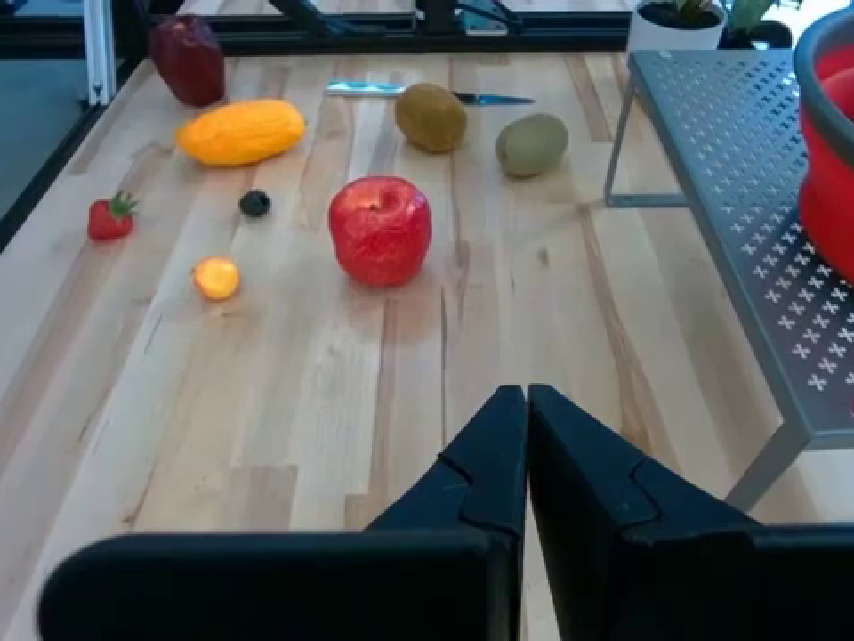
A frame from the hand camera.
**Question:** With the red apple near (381, 207) as the reference, is the fruit near (249, 130) to its left or right in the image?
**Answer:** left

**Question:** Does the red apple near (381, 207) span more than 50mm in width? Yes or no?
**Answer:** Yes.

**Question:** What displacement of the fruit near (249, 130), in camera-frame left/right, up/down and forward/back, would make it coincide with the strawberry near (112, 212)? [mm] A rough figure will do.
**Answer:** left 94, then down 84, then back 51

**Question:** Is the fruit near (249, 130) more than 20mm in width? Yes or no?
**Answer:** Yes.

